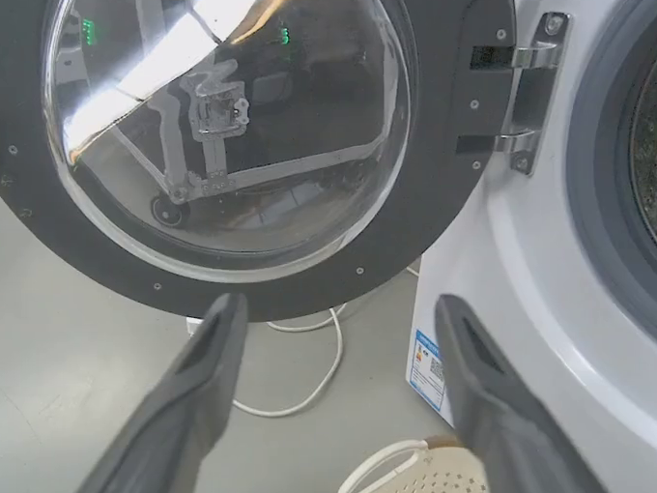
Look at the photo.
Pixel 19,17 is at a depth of 35 cm.
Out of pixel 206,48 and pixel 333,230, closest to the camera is pixel 206,48.
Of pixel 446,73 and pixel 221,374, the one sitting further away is pixel 446,73.
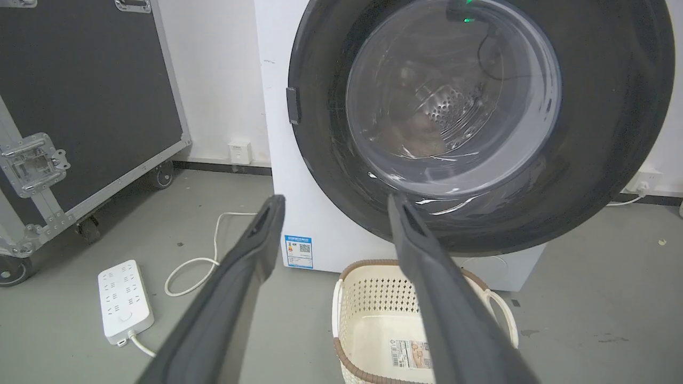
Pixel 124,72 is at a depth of 81 cm.
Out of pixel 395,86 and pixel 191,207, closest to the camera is pixel 395,86.
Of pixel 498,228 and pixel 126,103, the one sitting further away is pixel 126,103.
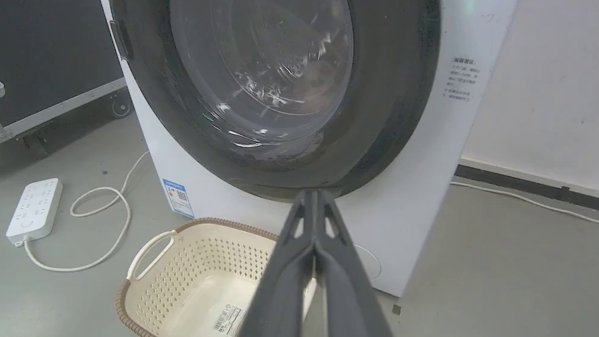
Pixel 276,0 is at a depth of 40 cm.
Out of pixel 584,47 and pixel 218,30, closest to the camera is pixel 218,30.
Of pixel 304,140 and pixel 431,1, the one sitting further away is pixel 304,140.
